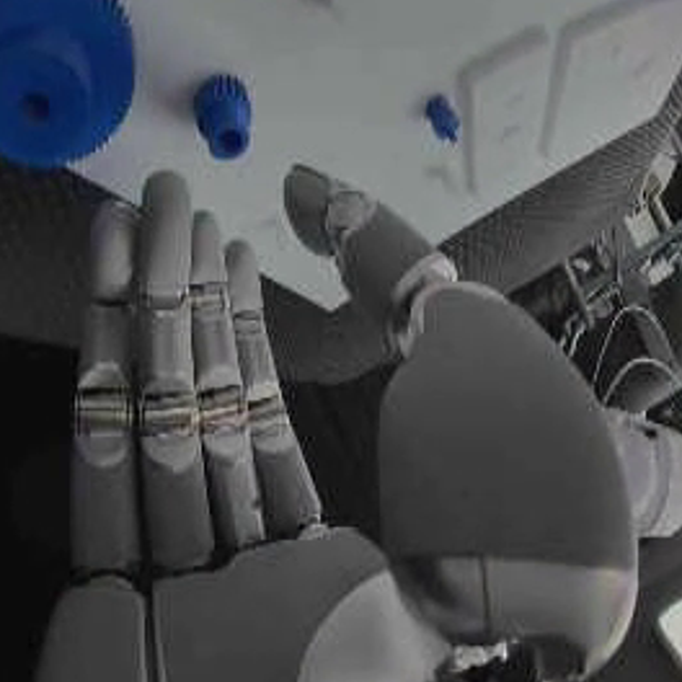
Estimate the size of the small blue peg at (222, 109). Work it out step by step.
Real span: about 2.5 cm
Edge pixels: (222, 76), (222, 158)
Span in the image = 158 - 76 = 82 px
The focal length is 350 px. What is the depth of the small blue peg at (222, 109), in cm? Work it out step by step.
Distance = focal length * real span / span in the image = 350 * 2.5 / 82 = 10.7 cm
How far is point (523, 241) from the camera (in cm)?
40.4
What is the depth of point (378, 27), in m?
0.12
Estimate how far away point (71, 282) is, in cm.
17.5
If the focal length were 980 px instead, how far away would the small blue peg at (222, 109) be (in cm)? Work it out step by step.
Distance = focal length * real span / span in the image = 980 * 2.5 / 82 = 29.9 cm
